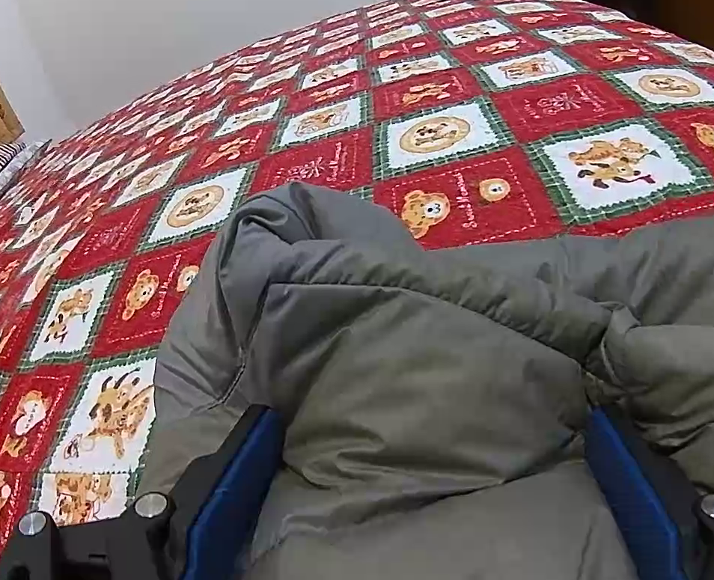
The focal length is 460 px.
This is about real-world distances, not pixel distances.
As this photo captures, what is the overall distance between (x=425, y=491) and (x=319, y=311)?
0.150 feet

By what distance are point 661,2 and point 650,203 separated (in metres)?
2.803

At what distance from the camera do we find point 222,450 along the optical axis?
9.2 centimetres

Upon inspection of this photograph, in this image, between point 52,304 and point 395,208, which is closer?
point 395,208

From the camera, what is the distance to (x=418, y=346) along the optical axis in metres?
0.100

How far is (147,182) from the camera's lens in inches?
16.79

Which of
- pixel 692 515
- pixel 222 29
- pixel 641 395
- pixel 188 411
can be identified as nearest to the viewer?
pixel 692 515

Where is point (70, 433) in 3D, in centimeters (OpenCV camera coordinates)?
(-16.1, 7.7, 21.0)

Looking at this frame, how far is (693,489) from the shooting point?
62 mm

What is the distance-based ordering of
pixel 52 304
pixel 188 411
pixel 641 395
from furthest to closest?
pixel 52 304
pixel 188 411
pixel 641 395

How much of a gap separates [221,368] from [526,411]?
0.079m

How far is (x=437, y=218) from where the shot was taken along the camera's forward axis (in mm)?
230

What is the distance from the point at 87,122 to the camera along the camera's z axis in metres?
2.012

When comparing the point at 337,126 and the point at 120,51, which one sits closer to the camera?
the point at 337,126

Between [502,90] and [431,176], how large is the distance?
0.135m

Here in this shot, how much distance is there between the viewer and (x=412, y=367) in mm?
98

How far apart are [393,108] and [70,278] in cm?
30.6

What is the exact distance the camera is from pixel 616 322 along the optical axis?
10.0cm

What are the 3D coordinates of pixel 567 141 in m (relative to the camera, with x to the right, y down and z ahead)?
(0.123, -0.089, 0.243)

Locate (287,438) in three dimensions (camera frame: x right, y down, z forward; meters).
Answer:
(-0.018, 0.036, 0.108)

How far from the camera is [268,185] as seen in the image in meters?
0.321

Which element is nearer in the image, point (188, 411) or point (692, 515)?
point (692, 515)
